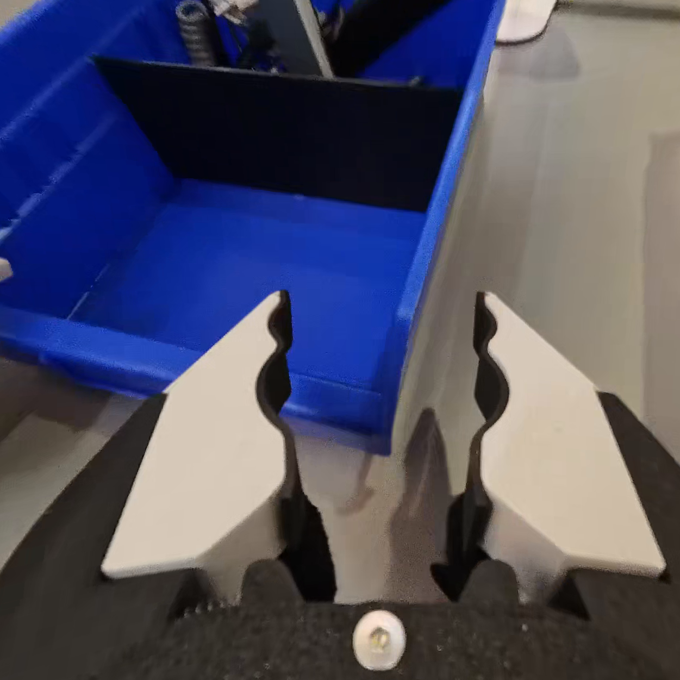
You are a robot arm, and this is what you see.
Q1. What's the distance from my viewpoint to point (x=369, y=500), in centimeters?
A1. About 18.0 cm from the camera.

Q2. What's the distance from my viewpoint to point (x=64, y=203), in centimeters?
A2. About 24.4 cm from the camera.

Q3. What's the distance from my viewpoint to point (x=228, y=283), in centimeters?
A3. About 25.1 cm from the camera.

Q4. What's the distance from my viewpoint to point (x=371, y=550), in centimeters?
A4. About 17.1 cm from the camera.

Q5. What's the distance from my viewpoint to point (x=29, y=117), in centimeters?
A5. About 22.4 cm from the camera.

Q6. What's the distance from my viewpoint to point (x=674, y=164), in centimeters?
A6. About 24.5 cm from the camera.

